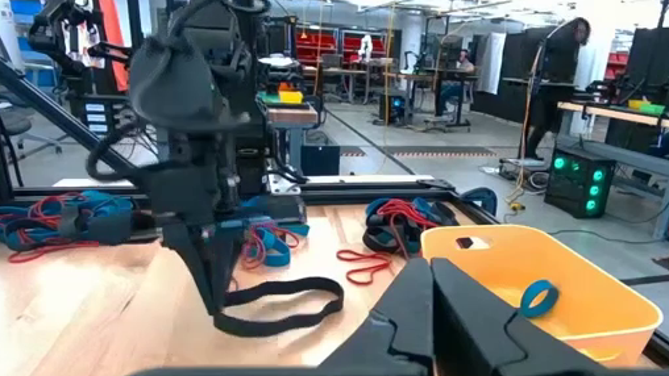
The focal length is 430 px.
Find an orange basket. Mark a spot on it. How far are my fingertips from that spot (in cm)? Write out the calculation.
Where the fingertips would meet: pixel (423, 282), depth ≈ 10.9 cm
Orange basket: pixel (601, 318), depth ≈ 38.4 cm
Forward = object depth - fingertip depth = 38.4 - 10.9 = 27.5 cm
Right of the fingertips ≈ 18.7 cm
Down from the fingertips ≈ 8.0 cm
Total distance = √(forward² + right² + down²) = √(27.5² + 18.7² + 8.0²) = 34.2 cm
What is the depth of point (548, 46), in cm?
354.3
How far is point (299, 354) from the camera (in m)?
0.376
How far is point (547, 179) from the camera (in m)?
3.944
